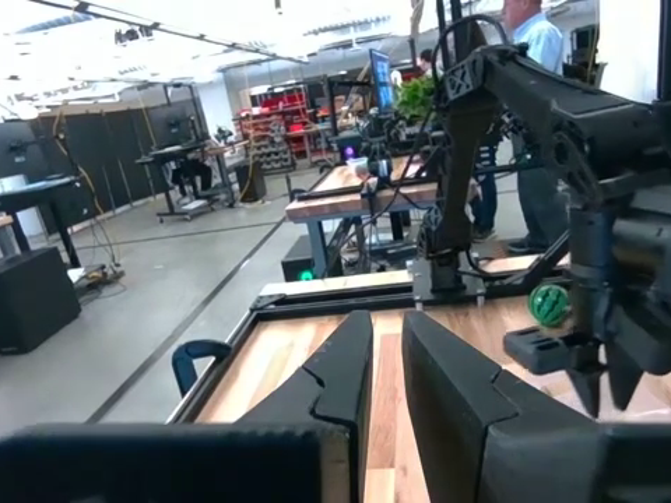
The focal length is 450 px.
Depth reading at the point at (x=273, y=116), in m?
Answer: ~5.21 meters
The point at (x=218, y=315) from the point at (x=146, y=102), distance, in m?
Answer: ~3.25 meters
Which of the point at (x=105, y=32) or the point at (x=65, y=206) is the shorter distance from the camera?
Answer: The point at (x=65, y=206)
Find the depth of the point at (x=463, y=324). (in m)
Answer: ~0.71 meters
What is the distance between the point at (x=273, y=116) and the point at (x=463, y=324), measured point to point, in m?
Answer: ~4.87 meters
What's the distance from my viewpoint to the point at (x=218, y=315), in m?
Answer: ~3.01 meters
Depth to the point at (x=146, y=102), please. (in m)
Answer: ~5.13 meters
